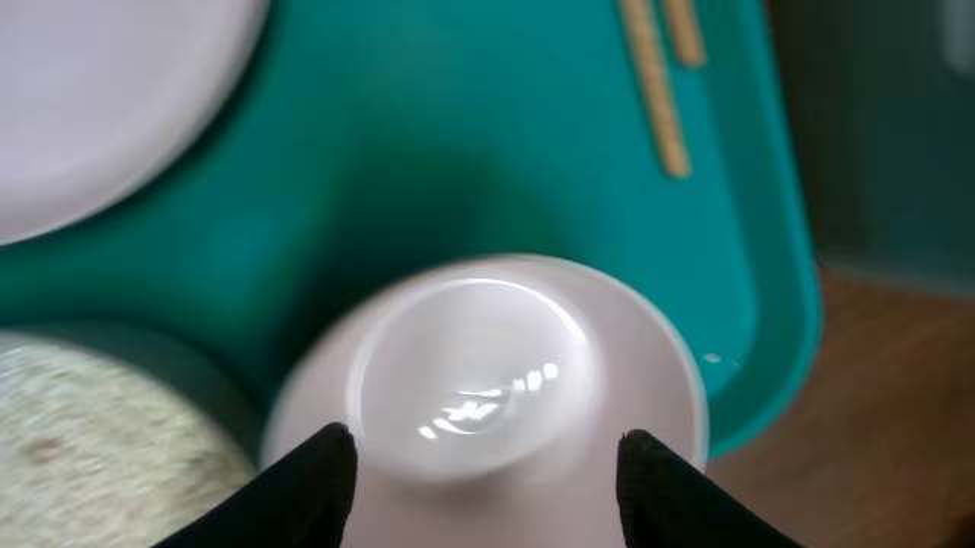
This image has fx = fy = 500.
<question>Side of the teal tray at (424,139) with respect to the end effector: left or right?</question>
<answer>Left</answer>
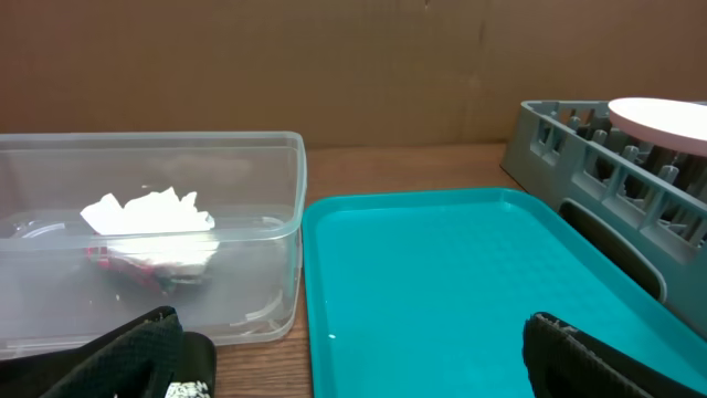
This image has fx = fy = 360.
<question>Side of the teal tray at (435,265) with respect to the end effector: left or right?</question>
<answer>Right</answer>
